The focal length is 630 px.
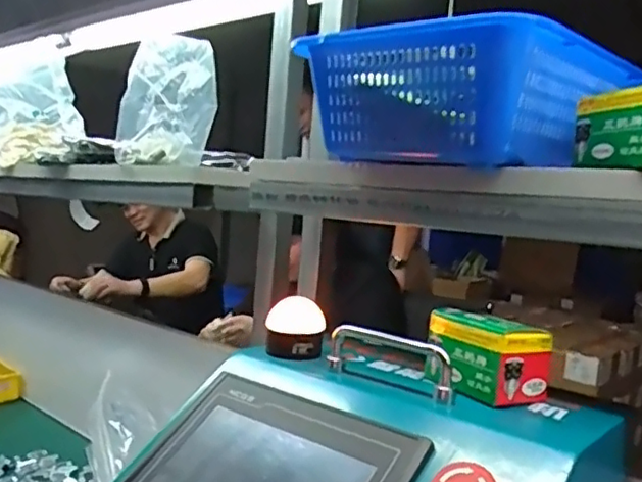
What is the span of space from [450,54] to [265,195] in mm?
253

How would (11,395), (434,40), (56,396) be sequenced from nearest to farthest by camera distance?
(434,40)
(11,395)
(56,396)

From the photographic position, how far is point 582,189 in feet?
1.37

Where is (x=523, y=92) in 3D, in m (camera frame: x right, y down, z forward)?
(0.138, -0.101, 0.429)

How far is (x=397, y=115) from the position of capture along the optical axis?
1.585 ft

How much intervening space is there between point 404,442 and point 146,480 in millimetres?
189

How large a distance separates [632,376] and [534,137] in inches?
83.40

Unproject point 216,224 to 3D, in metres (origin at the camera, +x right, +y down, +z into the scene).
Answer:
(-0.393, -0.064, 2.404)

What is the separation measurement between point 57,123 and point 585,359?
166.8 centimetres

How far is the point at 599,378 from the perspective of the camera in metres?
2.00

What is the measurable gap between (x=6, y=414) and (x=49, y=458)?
0.28m

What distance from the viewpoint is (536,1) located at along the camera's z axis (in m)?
1.02

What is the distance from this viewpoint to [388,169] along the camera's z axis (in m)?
0.51

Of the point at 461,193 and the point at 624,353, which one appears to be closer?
the point at 461,193

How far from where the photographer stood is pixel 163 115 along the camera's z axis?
0.84 metres

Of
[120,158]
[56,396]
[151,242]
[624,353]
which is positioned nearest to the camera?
[120,158]

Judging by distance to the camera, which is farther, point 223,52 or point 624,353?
point 624,353

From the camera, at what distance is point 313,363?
526 mm

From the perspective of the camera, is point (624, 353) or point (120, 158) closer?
point (120, 158)

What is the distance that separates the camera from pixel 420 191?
49.8cm

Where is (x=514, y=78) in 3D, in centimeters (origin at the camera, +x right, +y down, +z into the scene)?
(13.0, -10.9, 42.1)

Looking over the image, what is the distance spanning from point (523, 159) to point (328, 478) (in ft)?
0.87

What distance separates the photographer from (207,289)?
2.22 metres
